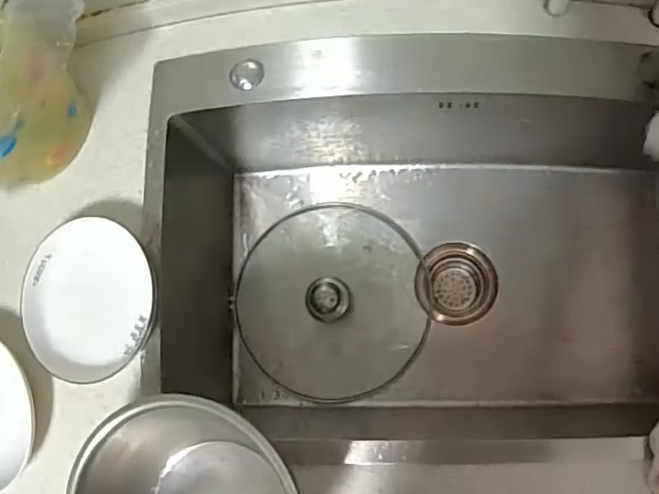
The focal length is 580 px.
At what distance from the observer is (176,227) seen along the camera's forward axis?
2.682 ft

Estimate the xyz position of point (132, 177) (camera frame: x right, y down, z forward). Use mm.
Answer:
(-220, -84, 632)

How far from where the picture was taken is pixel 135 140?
0.642m

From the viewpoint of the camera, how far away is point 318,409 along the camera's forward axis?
773 mm

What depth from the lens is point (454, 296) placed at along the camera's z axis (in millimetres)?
824

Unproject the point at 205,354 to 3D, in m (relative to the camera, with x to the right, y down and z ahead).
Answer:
(-0.166, 0.141, 0.761)

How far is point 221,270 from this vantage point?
802 mm

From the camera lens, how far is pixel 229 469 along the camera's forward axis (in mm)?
542

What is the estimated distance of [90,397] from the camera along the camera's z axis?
59.9 cm

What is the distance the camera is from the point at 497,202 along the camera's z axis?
84.7cm

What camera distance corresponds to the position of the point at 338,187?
817 mm

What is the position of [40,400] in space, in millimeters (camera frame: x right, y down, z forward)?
(-344, 168, 611)
